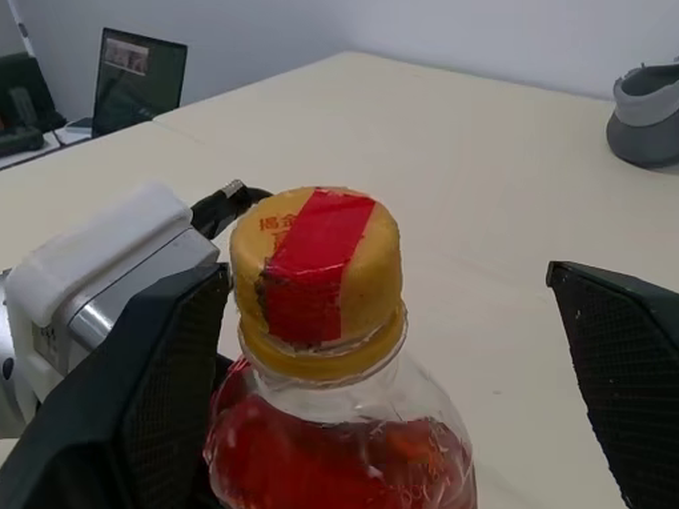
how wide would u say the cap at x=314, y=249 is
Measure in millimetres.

27 mm

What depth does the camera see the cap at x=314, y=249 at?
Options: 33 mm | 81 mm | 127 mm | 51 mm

81 mm

